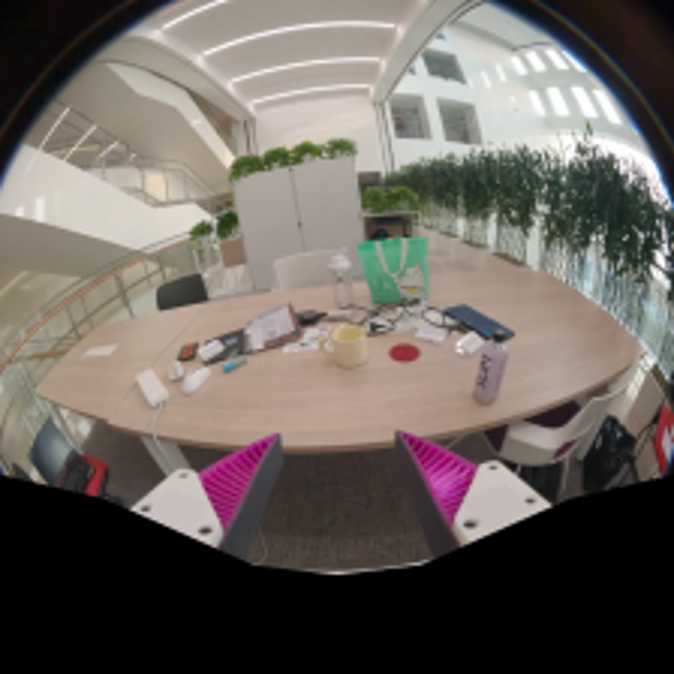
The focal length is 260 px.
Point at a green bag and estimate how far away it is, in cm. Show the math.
Position in the image: (395, 269)
Edge pixels: (366, 272), (426, 268)
Size in the image = √((426 − 366)² + (272 − 268)²) = 60 px
Real size ≈ 24.4 cm
Depth = focal length × real size / size in the image = 260 × 24.4 / 60 = 105.7 cm
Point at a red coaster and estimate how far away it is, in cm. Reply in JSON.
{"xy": [404, 353], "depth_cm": 75.6}
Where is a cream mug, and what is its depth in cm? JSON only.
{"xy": [347, 344], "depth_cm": 69.7}
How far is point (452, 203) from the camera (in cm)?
376.1
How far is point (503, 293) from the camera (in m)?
1.067
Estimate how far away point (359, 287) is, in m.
1.302
